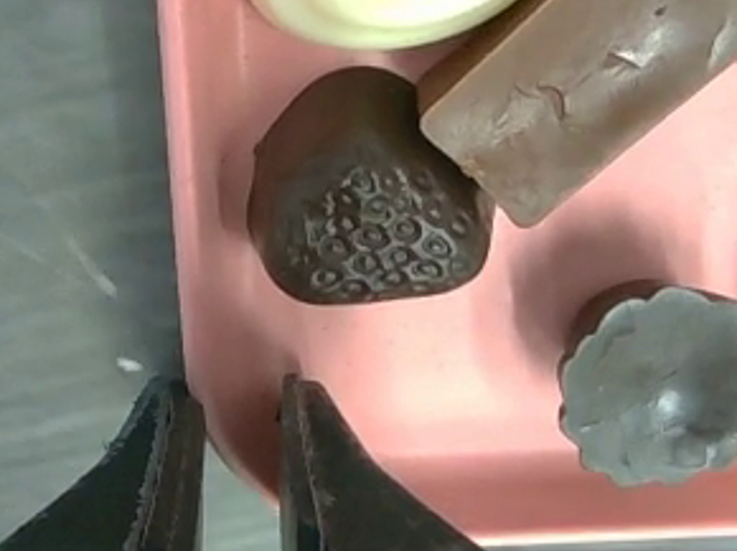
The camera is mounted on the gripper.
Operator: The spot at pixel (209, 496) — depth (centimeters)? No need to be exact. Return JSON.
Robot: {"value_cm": 16}
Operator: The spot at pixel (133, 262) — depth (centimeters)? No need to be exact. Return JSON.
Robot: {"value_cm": 14}
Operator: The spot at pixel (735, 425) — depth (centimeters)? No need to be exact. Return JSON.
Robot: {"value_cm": 13}
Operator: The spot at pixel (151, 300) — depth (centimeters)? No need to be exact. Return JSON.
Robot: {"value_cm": 14}
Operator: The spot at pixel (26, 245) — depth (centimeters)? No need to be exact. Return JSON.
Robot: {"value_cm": 14}
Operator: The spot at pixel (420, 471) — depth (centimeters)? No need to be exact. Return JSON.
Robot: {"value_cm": 16}
